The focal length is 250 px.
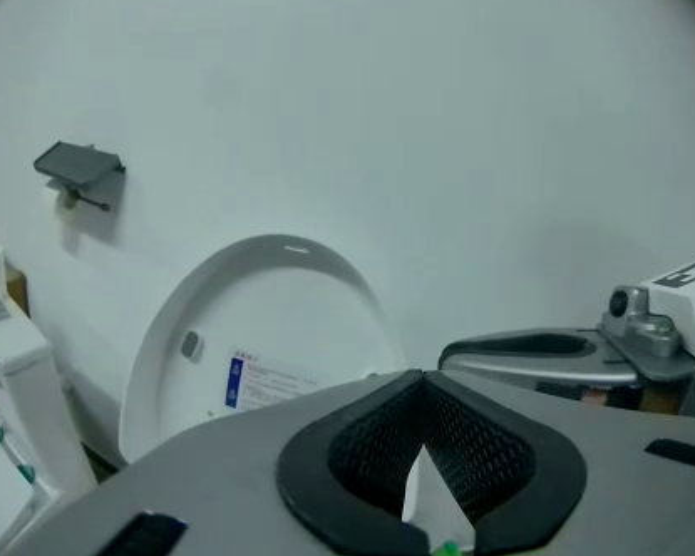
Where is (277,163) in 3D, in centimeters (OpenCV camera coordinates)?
(-12.4, -18.7, 40.4)

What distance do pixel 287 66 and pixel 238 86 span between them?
9.5 centimetres

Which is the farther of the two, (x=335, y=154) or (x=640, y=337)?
(x=335, y=154)

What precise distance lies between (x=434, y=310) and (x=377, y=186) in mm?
233

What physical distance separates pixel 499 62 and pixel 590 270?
1.463 ft

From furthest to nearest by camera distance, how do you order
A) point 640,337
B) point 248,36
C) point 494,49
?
point 248,36 → point 494,49 → point 640,337

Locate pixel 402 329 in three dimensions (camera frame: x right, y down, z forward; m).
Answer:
(0.094, 0.091, 0.434)

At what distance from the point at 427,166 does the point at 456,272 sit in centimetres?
18.6

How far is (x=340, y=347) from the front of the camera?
1.415ft

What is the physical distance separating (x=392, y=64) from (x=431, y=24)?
114mm

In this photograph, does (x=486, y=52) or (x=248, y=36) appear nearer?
(x=486, y=52)

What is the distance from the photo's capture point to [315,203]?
410mm

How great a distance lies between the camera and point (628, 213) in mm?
306

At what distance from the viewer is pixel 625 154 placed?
27.8 centimetres

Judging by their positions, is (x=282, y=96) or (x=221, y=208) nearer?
(x=282, y=96)

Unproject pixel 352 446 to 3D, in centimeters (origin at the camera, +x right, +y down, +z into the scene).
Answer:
(-0.1, 5.1, 7.2)

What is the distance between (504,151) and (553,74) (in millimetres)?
207

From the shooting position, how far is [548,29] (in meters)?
0.247

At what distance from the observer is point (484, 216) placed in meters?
0.373

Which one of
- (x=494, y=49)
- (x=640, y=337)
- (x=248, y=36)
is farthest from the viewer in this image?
(x=248, y=36)

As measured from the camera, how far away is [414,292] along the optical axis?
421 millimetres

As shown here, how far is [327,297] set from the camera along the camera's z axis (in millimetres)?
430

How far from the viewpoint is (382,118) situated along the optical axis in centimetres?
36.0
